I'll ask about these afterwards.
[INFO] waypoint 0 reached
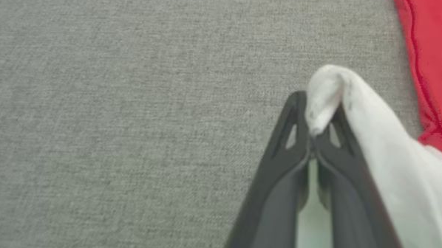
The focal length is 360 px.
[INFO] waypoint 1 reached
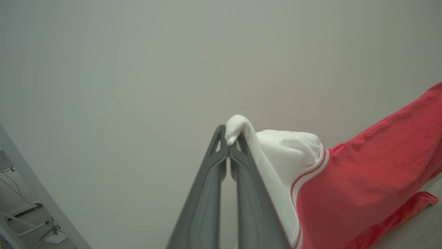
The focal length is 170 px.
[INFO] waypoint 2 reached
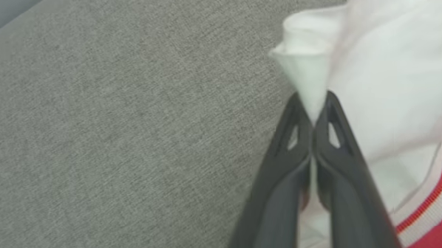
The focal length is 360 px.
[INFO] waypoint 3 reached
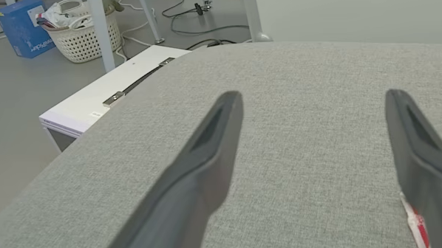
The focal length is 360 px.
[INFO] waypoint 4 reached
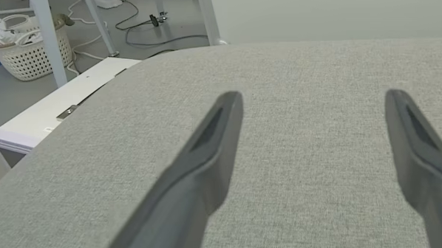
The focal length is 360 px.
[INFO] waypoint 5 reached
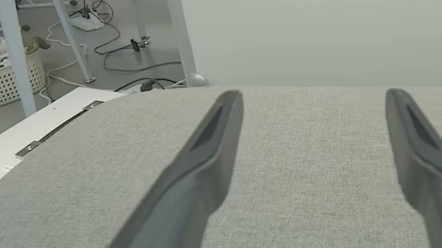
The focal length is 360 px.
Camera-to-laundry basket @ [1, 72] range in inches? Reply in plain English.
53.6 inches.

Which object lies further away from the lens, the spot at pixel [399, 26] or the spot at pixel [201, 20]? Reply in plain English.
That would be the spot at pixel [201, 20].

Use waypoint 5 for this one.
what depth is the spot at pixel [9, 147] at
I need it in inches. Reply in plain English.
Its depth is about 32.5 inches.

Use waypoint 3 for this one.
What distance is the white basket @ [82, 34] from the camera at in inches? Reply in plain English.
Roughly 56.6 inches from the viewpoint.

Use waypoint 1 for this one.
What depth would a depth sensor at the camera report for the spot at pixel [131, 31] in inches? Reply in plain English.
Looks like 11.2 inches.

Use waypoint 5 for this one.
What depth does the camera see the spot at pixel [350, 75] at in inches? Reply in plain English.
Estimated at 25.4 inches.

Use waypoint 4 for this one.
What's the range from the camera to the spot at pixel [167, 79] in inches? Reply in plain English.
I'd say 18.0 inches.

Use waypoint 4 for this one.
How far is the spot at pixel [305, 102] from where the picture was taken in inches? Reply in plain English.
13.3 inches from the camera.

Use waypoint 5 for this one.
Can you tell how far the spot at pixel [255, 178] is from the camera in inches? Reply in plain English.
Somewhere near 12.2 inches.

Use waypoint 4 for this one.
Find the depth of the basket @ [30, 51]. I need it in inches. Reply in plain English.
55.4 inches from the camera.

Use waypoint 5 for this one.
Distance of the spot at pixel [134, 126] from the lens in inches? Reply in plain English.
I'd estimate 17.0 inches.

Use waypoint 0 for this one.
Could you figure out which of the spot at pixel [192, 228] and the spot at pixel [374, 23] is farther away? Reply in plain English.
It would be the spot at pixel [374, 23].

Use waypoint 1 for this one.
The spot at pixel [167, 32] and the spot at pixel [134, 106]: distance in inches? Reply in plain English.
About 5.7 inches.

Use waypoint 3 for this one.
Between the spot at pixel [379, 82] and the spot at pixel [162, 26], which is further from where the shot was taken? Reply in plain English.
The spot at pixel [162, 26] is more distant.

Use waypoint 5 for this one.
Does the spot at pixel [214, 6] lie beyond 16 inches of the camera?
Yes.

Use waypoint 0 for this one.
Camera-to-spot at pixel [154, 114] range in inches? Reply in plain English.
Roughly 6.6 inches.

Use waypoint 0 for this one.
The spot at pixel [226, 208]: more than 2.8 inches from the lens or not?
Yes.

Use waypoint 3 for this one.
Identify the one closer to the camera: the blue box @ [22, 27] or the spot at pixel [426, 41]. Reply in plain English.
Pretty sure it's the spot at pixel [426, 41].

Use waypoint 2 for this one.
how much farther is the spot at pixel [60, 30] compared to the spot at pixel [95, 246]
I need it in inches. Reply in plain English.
1.4 inches behind.

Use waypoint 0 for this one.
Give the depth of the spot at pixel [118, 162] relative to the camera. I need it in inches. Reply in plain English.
It's about 6.3 inches away.

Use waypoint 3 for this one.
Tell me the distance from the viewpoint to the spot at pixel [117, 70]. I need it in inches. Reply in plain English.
Depth: 38.4 inches.

